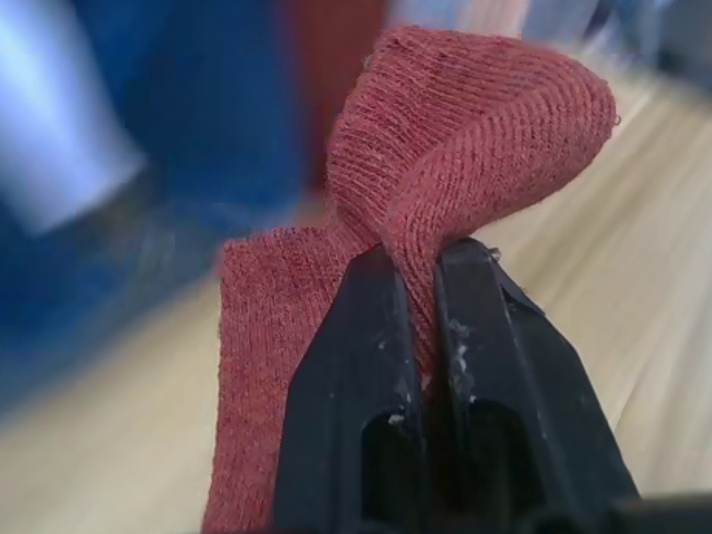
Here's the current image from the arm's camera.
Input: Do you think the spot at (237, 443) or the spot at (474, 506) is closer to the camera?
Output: the spot at (474, 506)
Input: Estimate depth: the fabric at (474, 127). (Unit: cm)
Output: 9.9 centimeters
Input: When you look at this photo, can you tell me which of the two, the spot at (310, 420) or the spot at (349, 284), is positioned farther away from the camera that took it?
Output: the spot at (349, 284)
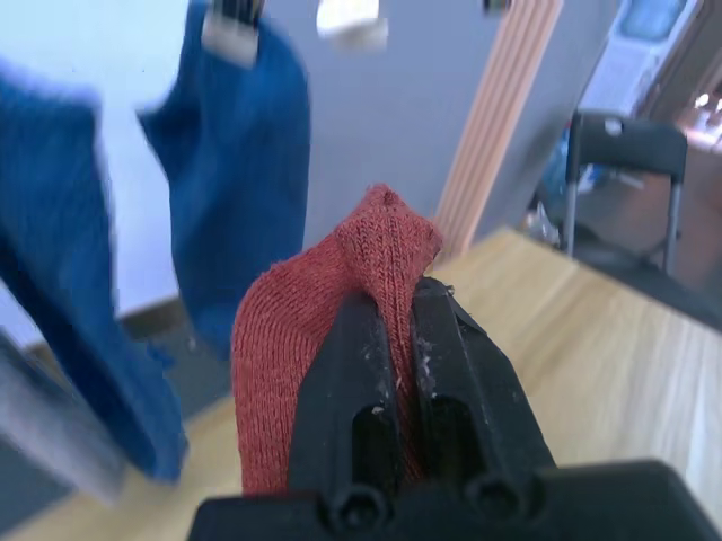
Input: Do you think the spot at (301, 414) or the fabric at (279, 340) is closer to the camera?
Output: the spot at (301, 414)
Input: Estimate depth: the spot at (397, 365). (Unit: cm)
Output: 7.6 centimeters
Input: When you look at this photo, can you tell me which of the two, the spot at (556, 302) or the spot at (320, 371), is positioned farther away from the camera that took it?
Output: the spot at (556, 302)
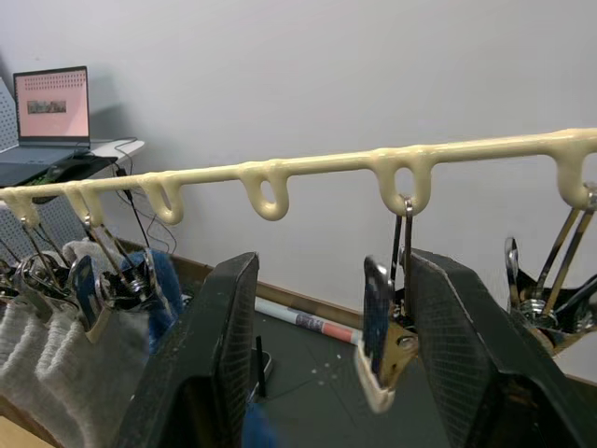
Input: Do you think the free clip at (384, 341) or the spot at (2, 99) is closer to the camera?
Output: the free clip at (384, 341)
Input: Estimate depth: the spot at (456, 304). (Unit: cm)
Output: 7.0 centimeters
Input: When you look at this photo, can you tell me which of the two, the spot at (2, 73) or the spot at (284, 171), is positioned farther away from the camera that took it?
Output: the spot at (2, 73)
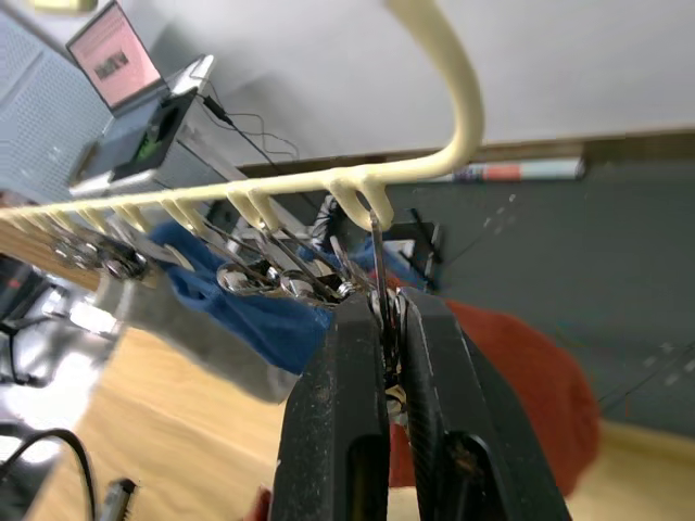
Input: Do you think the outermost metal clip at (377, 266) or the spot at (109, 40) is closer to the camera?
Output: the outermost metal clip at (377, 266)
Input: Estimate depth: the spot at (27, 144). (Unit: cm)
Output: 134.2 centimeters
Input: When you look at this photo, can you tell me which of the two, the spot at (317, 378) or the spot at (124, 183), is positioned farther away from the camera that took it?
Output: the spot at (124, 183)
